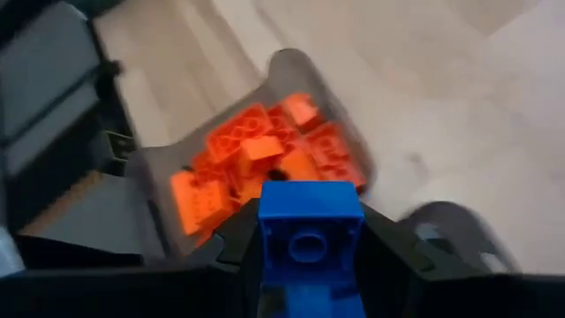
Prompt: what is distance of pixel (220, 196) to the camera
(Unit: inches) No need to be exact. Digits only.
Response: 10

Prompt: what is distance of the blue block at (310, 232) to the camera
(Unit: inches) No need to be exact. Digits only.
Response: 3

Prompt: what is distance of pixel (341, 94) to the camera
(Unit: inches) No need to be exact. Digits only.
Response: 12

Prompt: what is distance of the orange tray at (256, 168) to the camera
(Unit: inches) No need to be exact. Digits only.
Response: 9

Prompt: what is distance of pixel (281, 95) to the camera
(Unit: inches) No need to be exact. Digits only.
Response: 12

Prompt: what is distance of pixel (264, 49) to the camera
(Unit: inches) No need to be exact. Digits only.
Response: 13

